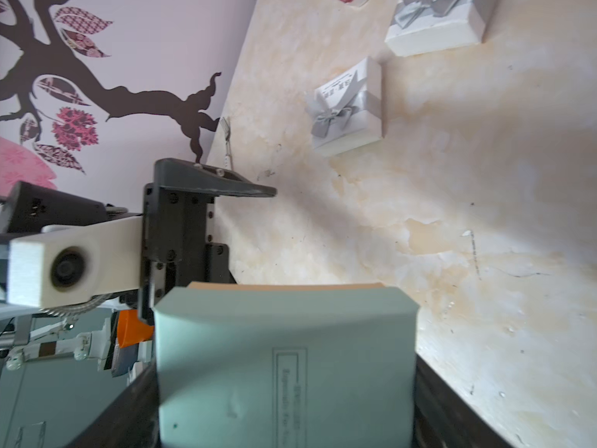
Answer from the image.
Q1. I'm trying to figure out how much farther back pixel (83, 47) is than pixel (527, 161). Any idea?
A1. Approx. 28.8 centimeters

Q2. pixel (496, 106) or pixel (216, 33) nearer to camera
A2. Pixel (496, 106)

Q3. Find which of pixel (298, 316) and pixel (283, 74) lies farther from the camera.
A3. Pixel (283, 74)

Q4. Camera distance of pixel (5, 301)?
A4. Approx. 11.5 centimeters

